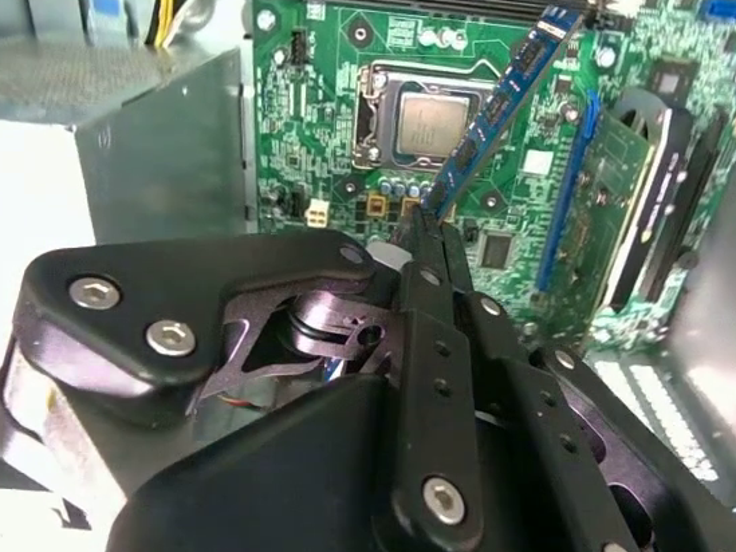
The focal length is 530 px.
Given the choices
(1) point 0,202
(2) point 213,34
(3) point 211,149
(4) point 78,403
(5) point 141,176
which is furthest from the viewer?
(2) point 213,34

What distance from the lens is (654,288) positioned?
0.290 meters

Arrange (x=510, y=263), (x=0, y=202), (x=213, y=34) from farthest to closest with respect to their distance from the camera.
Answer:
(x=510, y=263)
(x=213, y=34)
(x=0, y=202)

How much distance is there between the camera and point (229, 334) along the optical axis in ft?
0.327

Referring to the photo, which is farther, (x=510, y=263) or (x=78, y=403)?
(x=510, y=263)

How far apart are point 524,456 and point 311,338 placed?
5.0 cm

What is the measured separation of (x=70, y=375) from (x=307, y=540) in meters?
0.039

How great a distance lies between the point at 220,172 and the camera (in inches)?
9.80

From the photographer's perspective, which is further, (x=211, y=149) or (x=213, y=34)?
(x=213, y=34)

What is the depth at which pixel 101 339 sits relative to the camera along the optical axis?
0.229 ft

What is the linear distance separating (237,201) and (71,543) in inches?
6.65

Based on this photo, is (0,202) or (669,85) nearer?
(0,202)

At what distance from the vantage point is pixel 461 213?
11.23 inches

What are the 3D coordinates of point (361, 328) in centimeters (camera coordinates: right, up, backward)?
(-0.1, -1.2, -11.8)

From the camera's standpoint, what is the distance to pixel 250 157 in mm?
284

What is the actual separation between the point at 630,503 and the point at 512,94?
12.8 cm

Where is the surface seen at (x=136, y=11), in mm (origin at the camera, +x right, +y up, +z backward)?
(-110, 126, -254)

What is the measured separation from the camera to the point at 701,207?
0.897 feet

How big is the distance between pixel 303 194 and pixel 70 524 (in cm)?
17.6

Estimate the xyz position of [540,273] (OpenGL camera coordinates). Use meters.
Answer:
(0.097, 0.001, -0.295)

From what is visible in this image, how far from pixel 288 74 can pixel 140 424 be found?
0.215 meters

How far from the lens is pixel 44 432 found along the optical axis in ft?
0.259

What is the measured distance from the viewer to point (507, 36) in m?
0.239
